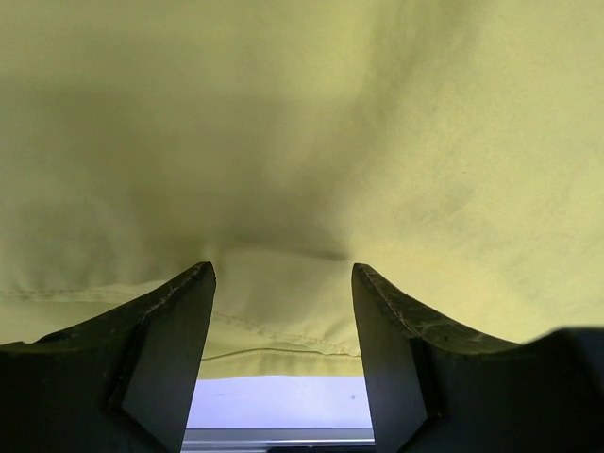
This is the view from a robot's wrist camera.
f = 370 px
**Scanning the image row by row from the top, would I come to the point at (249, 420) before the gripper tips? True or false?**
false

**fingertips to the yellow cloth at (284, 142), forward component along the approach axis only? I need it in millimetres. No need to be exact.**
24

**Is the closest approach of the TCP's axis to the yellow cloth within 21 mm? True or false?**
false

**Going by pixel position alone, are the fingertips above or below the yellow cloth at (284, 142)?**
below

